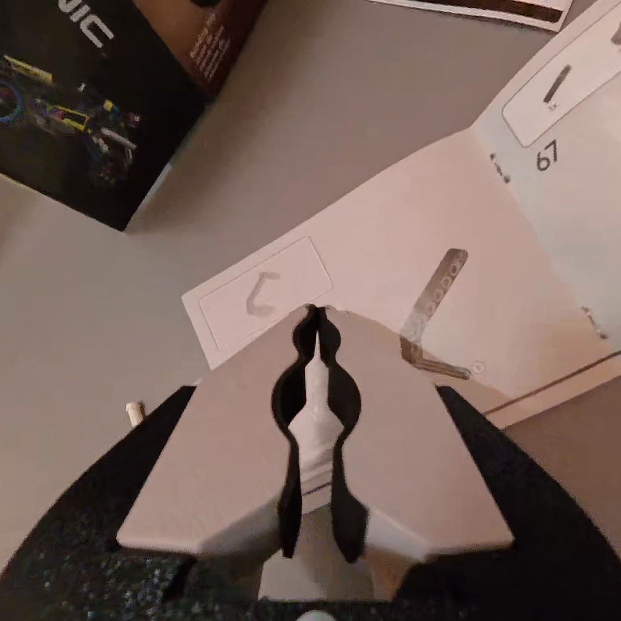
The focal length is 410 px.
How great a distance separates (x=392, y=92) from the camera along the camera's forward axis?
0.175 meters

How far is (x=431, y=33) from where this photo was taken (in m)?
0.175

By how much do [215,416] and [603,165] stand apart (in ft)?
0.465

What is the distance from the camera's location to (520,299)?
14.7 centimetres

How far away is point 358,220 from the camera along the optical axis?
0.169 meters

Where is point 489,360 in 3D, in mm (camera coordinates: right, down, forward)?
(65, 19, 146)

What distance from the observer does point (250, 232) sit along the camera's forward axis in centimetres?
18.1

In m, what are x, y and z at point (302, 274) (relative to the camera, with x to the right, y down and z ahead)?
(-0.003, -0.013, 0.171)

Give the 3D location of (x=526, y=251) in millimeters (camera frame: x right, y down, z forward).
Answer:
(78, -20, 150)

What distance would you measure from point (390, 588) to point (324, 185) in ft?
0.479

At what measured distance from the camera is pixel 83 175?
0.162 metres

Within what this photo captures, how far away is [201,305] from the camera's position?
0.181 m

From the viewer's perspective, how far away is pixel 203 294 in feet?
0.596

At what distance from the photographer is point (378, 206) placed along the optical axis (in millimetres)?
168
